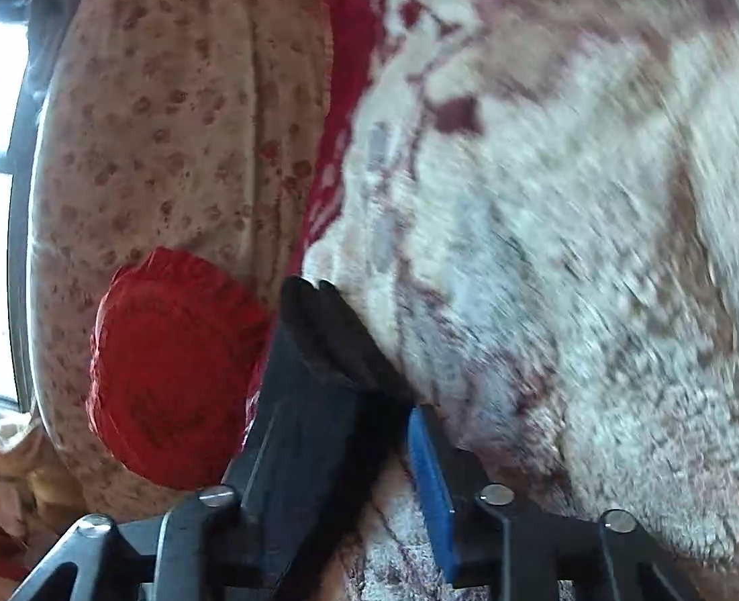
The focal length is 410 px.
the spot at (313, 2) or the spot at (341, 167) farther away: The spot at (313, 2)
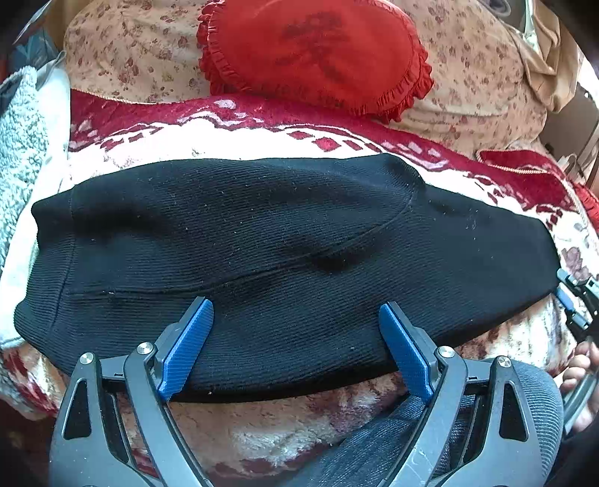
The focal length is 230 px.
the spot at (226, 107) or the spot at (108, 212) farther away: The spot at (226, 107)
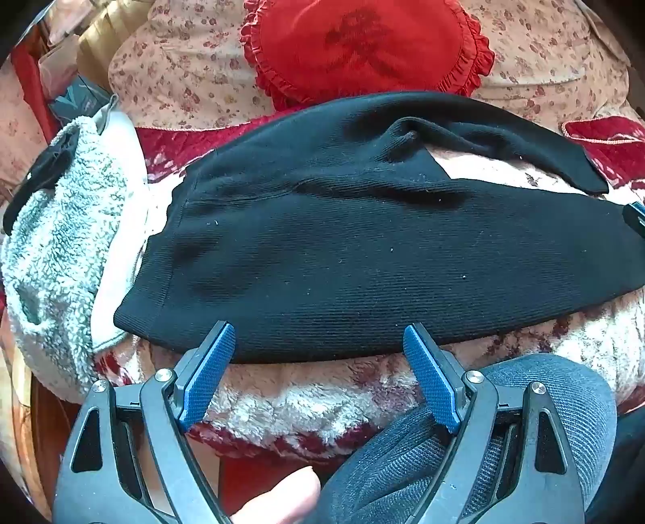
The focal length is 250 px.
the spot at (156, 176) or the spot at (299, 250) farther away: The spot at (156, 176)
